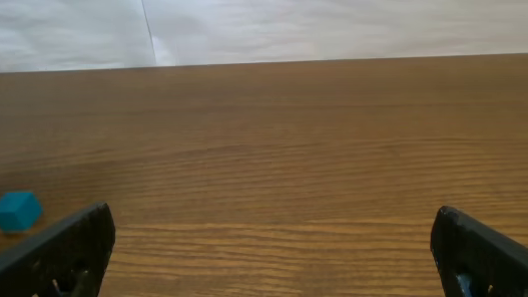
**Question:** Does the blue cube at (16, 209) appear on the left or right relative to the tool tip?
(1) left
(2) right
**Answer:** 1

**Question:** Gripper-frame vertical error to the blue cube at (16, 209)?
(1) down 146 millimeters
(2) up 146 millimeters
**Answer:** 1

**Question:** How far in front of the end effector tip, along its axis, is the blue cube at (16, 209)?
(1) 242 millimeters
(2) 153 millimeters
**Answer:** 2

